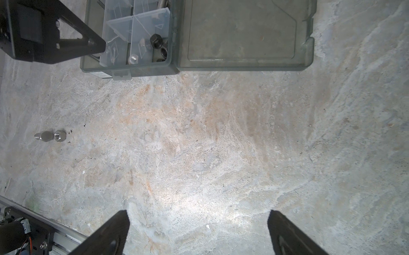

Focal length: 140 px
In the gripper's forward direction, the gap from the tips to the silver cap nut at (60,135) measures 10.3 inches.
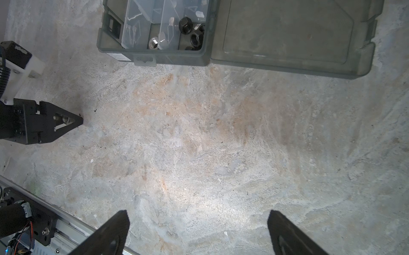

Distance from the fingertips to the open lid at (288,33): 10.4 inches.
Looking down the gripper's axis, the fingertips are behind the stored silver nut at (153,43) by 9.9 inches.
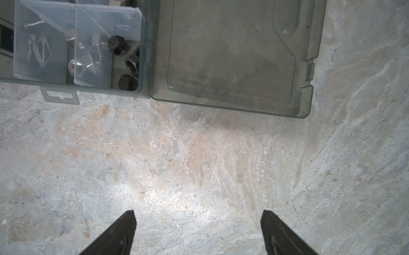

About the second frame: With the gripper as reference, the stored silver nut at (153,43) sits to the left.
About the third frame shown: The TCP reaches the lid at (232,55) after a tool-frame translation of 2.0 inches right, 3.6 inches up and 6.2 inches forward.
